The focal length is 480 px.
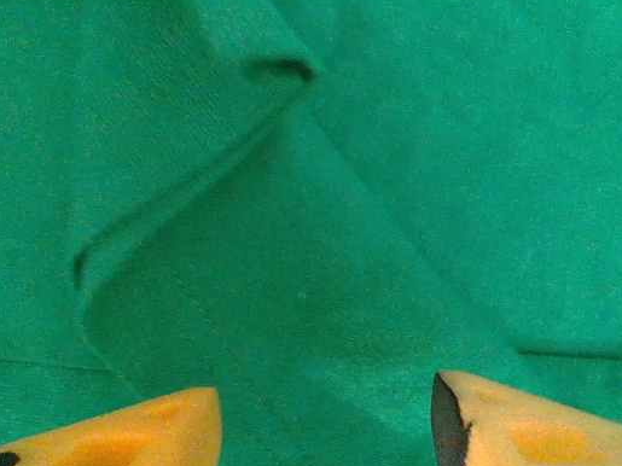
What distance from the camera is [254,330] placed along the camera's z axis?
11.0 centimetres

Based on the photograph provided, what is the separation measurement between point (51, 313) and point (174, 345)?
0.03 meters

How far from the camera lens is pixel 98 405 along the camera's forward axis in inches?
4.34

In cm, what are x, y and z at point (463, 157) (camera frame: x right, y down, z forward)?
(3.5, -1.7, 10.8)

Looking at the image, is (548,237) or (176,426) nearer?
(176,426)

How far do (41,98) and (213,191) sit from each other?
0.127 feet

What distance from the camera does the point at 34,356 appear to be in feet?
0.35

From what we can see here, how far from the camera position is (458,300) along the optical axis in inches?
4.53

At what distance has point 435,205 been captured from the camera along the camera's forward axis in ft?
0.36

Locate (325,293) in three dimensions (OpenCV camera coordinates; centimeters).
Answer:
(0.3, 1.4, 10.9)

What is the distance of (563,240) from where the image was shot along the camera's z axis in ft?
0.38

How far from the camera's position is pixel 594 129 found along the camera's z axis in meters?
0.11

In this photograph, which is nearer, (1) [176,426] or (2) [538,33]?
(1) [176,426]

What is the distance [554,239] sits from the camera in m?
0.12

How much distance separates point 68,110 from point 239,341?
61 mm

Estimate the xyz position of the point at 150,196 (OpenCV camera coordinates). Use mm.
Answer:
(-33, -8, 98)

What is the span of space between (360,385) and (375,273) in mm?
28

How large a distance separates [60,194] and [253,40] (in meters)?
0.05

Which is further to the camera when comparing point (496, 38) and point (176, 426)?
point (496, 38)

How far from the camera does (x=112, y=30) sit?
3.68 inches

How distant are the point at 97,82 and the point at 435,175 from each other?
0.07m
